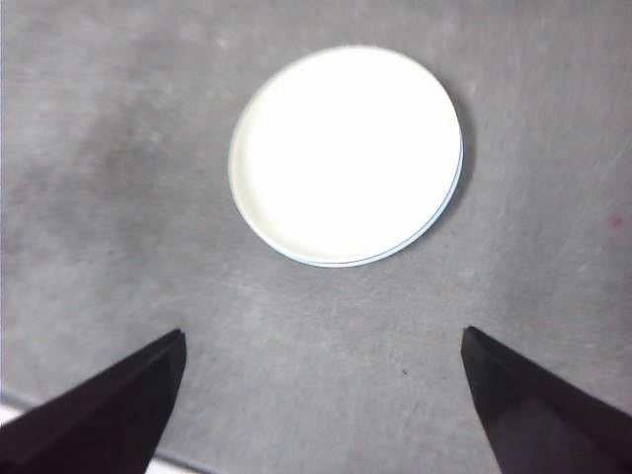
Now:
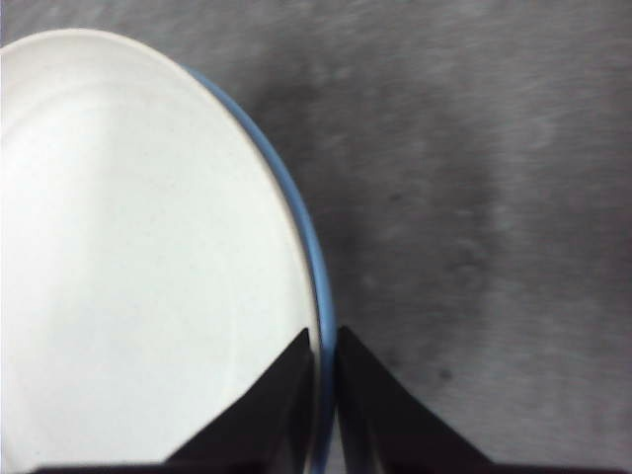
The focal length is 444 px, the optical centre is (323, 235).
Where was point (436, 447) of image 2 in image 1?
on the gripper
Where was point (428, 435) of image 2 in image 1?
on the gripper
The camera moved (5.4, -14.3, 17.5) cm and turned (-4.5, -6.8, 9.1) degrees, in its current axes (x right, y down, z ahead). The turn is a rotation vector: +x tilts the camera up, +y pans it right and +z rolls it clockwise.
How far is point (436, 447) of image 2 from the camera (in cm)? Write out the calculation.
Match in image 1: it moves with the camera, so can't triangulate
Depth ≈ 7.0 cm
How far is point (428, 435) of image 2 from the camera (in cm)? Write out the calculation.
Match in image 1: it moves with the camera, so can't triangulate
Depth ≈ 7.3 cm
